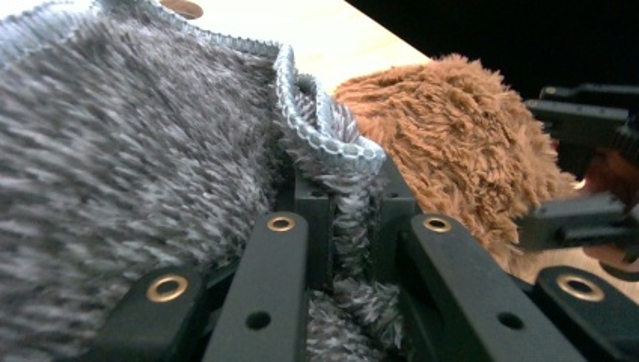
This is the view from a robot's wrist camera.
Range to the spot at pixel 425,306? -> 2.8 inches.
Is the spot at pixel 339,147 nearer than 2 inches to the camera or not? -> No.
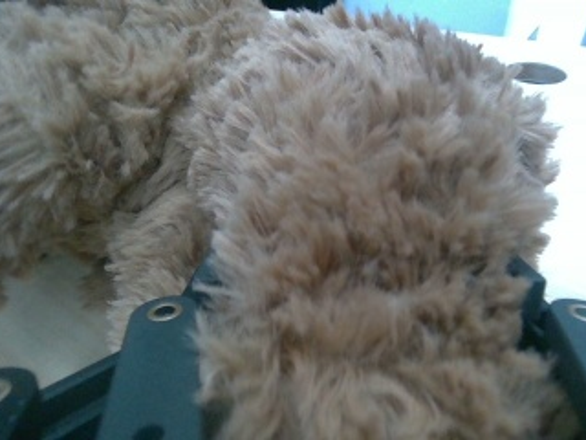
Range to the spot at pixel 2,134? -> 4.1 inches.
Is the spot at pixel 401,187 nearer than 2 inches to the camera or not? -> No.
